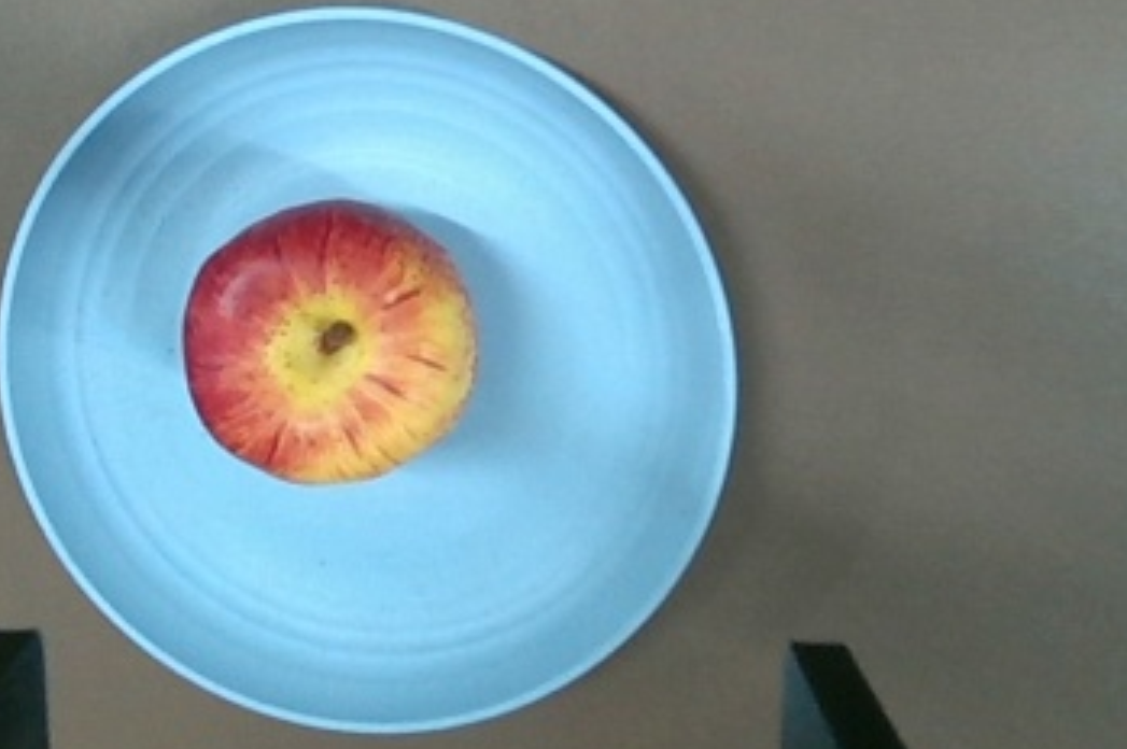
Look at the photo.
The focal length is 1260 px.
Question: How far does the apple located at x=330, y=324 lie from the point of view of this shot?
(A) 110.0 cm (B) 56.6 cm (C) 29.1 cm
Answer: C

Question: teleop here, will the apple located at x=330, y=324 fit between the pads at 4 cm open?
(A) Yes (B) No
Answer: B

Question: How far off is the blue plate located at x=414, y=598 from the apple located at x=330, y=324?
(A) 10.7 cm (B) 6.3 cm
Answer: A

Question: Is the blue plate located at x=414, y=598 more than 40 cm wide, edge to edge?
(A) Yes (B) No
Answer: B

